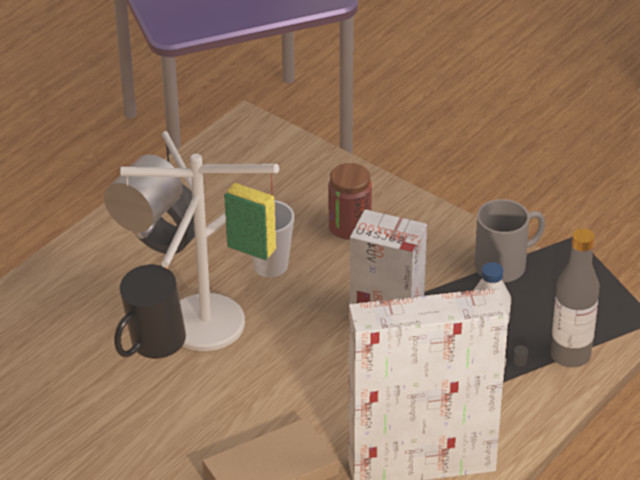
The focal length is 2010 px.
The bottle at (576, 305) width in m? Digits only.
0.06
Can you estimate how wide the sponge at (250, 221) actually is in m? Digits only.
0.07
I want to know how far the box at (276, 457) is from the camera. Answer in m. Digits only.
2.76
